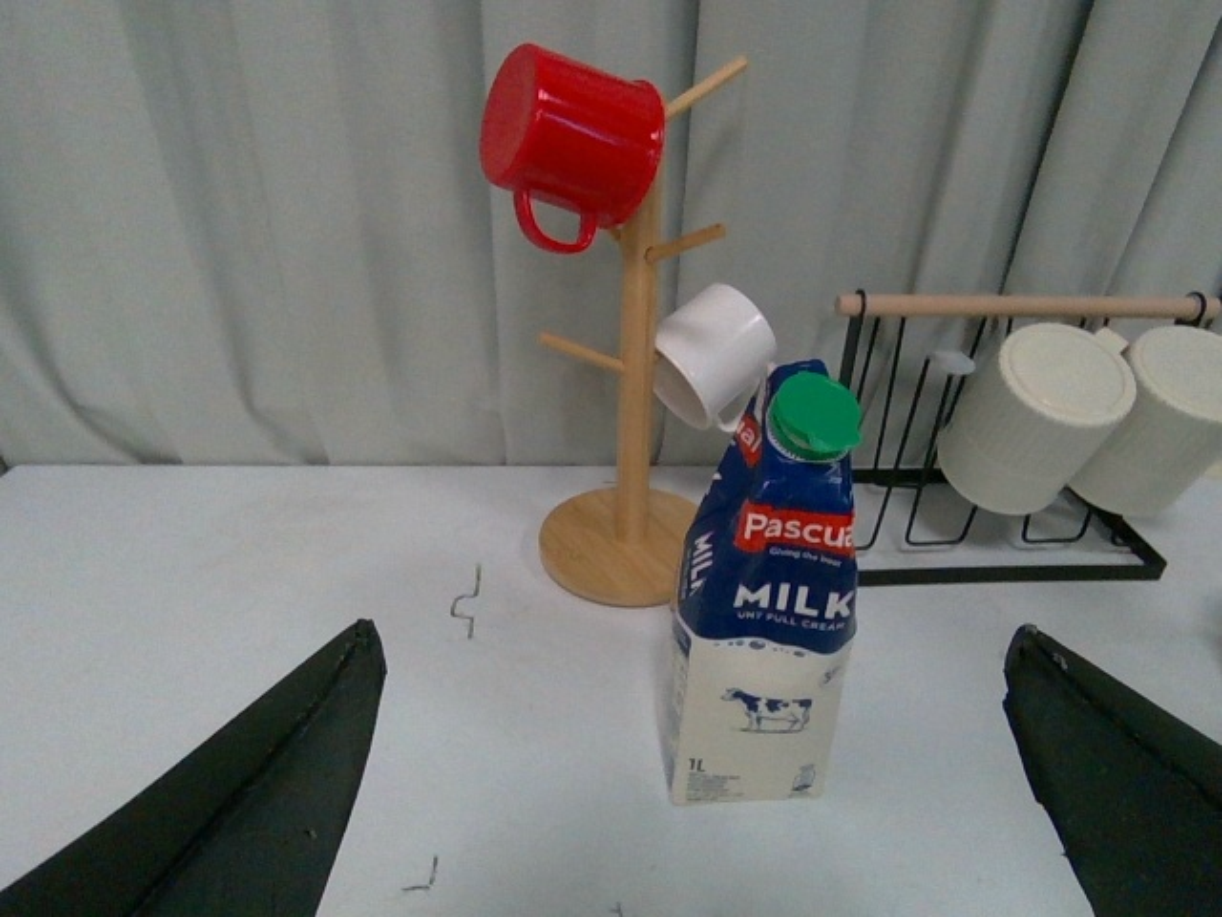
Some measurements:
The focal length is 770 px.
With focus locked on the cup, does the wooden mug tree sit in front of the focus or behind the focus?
Behind the focus.
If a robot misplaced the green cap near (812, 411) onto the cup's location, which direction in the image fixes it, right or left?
Right.
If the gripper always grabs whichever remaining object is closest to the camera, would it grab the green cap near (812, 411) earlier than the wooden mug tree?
Yes.
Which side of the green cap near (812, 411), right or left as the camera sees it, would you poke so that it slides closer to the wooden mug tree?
Right.
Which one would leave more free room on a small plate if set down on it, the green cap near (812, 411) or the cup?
The green cap.
